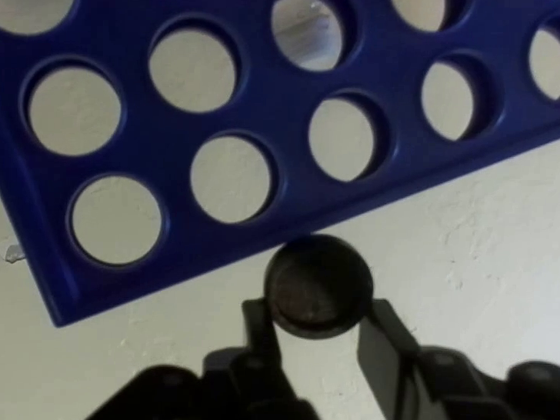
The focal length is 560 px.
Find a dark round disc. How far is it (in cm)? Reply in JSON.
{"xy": [318, 274], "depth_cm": 16.7}
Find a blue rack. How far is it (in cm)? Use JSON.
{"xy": [106, 38], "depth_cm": 14.9}
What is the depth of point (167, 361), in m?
0.318
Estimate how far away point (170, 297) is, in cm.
31.7
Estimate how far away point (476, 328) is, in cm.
36.5
